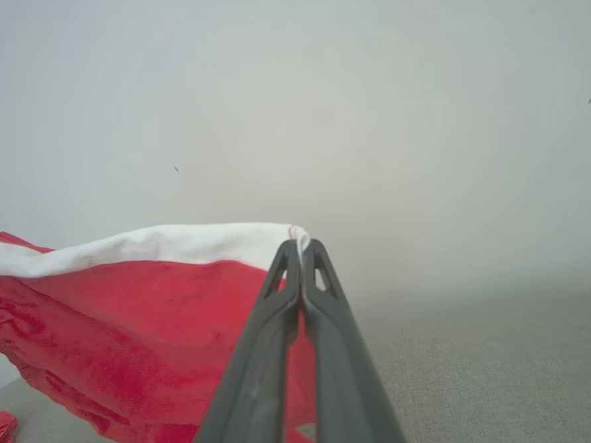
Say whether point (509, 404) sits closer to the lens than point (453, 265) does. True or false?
true

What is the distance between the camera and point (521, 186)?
around 432 mm

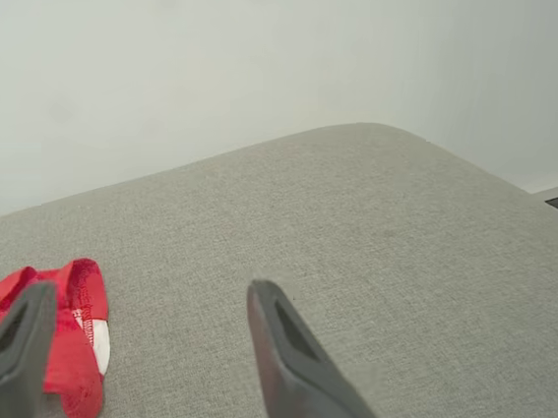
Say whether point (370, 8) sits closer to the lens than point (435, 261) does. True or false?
false

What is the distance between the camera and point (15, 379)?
around 72 mm

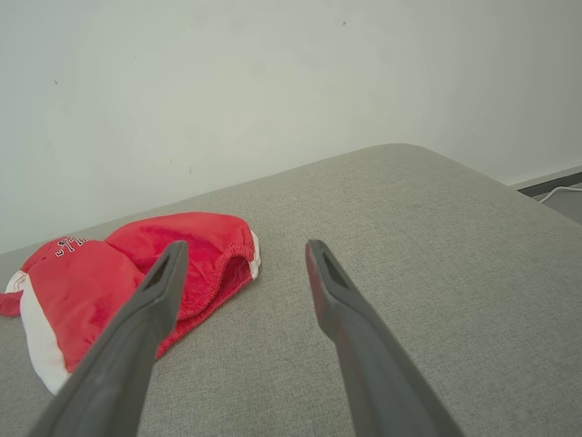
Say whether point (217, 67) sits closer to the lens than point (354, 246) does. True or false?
false

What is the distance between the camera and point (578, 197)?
around 934 mm

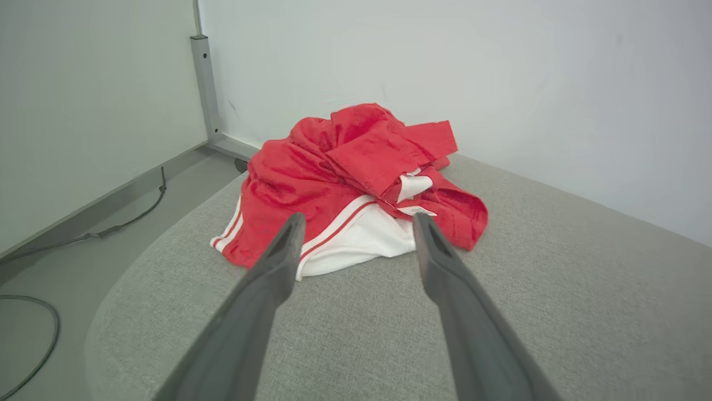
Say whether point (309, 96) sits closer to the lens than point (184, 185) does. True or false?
true

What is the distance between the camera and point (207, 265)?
around 254 mm

